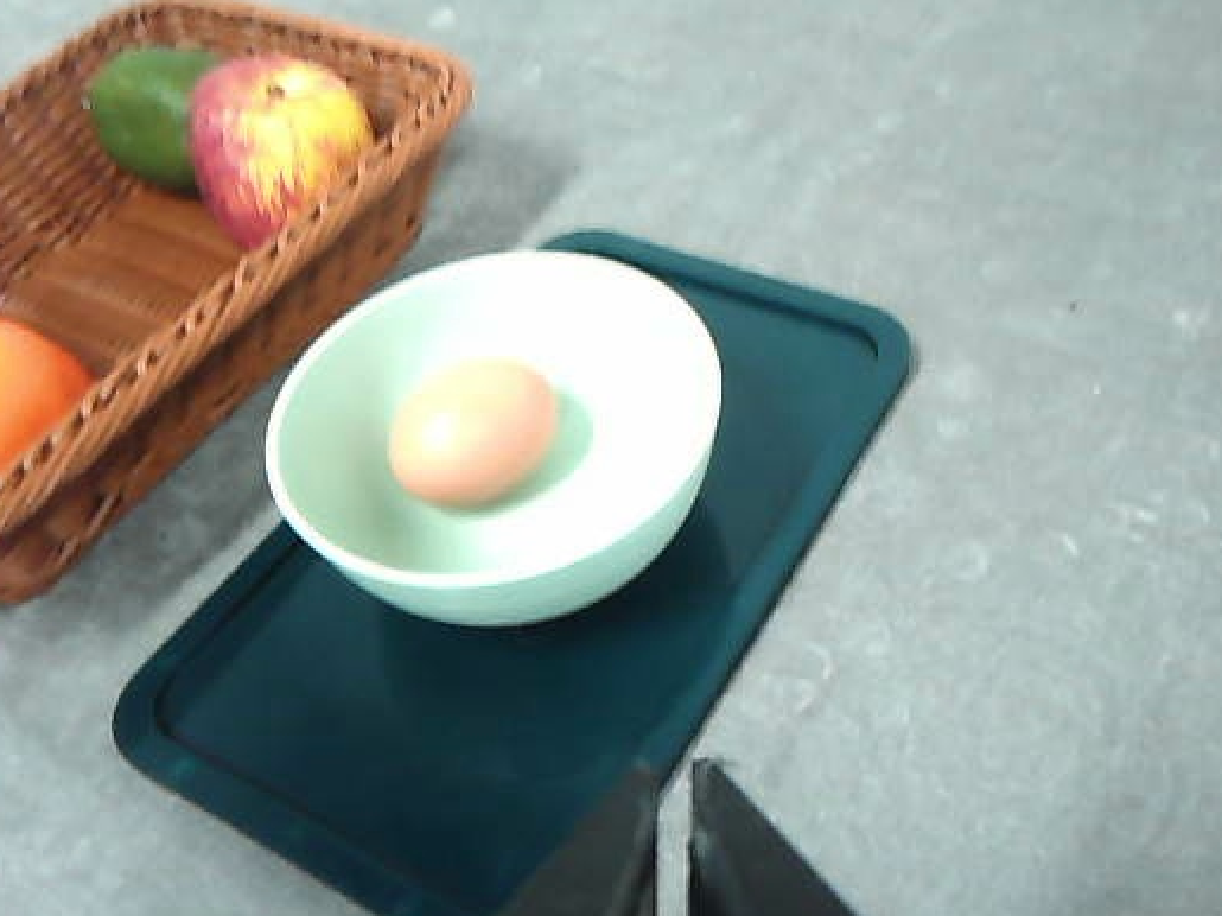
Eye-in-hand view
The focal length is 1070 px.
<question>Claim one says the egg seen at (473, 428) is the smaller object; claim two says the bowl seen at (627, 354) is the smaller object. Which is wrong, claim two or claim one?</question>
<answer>claim two</answer>
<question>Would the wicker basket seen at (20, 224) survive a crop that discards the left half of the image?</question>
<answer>no</answer>
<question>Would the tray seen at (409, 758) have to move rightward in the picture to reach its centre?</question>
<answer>yes</answer>
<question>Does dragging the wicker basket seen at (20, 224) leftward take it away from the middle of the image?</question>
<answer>yes</answer>
